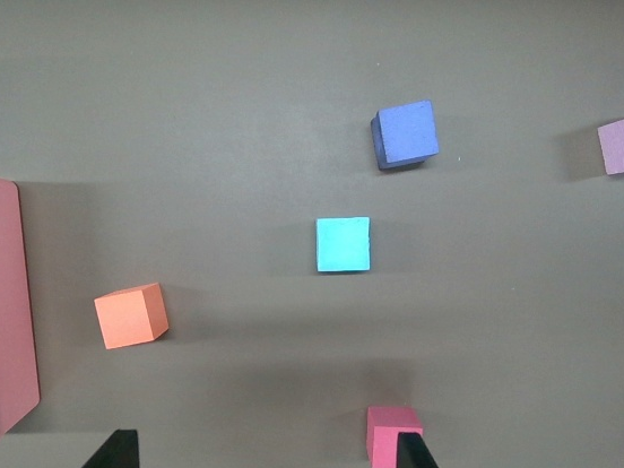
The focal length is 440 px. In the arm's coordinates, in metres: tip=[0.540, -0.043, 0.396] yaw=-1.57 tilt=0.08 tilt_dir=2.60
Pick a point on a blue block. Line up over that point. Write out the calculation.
Blue block: at (403, 129)
Where the gripper would land: (302, 276)
Error right in the image ≈ 0.115 m
Error up in the image ≈ 0.171 m
Image right, in the arm's axes = (cos(yaw), sin(yaw)) = (cos(-1.57), sin(-1.57)) = (0.001, -1.000)
Image up, in the arm's axes = (-sin(yaw), cos(yaw)) = (1.000, 0.001)
Move = error right × image right + error up × image up = 0.115 × (0.001, -1.000) + 0.171 × (1.000, 0.001) = (0.171, -0.115) m
Target = tip + move = (0.540, -0.043) + (0.171, -0.115) = (0.711, -0.158) m
Distance to move = √(0.171² + (-0.115)²) = 0.206 m
Lined up before the move (within 0.02 m)? 0.206 ≥ 0.02, so no
